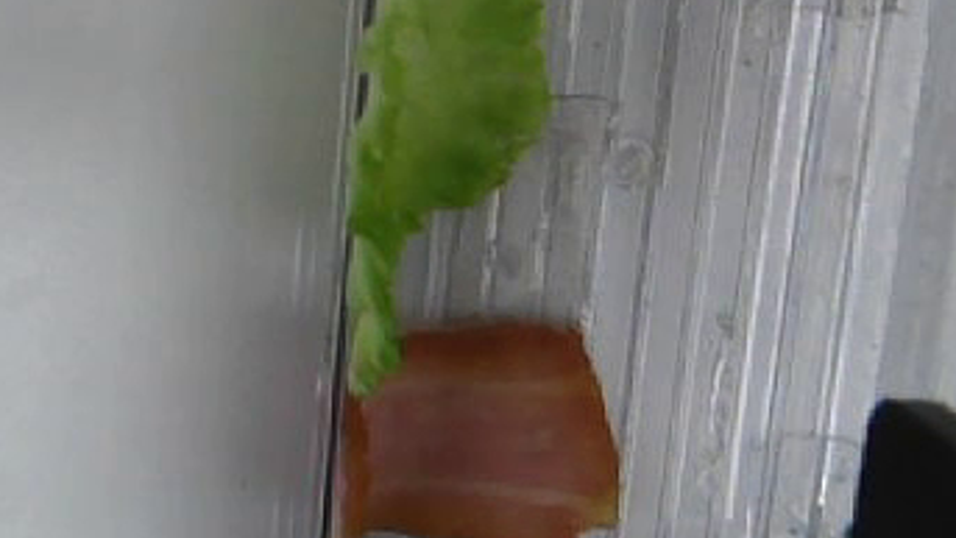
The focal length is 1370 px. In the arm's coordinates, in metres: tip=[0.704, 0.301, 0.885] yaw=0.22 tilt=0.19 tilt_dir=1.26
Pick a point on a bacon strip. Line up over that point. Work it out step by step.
Bacon strip: at (480, 444)
Where the gripper would land: (241, 148)
Offset right in the picture ~ 0.051 m
Offset up in the picture ~ -0.062 m
Picture right, in the arm's axes = (cos(yaw), sin(yaw)) = (cos(0.22), sin(0.22)) = (0.976, 0.218)
Picture up, in the arm's axes = (-sin(yaw), cos(yaw)) = (-0.218, 0.976)
Move = offset right * picture right + offset up * picture up = 0.051 * (0.976, 0.218) + (-0.062) * (-0.218, 0.976) = (0.063, -0.049) m
Target = tip + move = (0.704, 0.301) + (0.063, -0.049) = (0.767, 0.252) m
Distance to move = sqrt(0.063**2 + (-0.049)**2) = 0.080 m
Lined up before moving (within 0.02 m)? 0.080 >= 0.02, so no
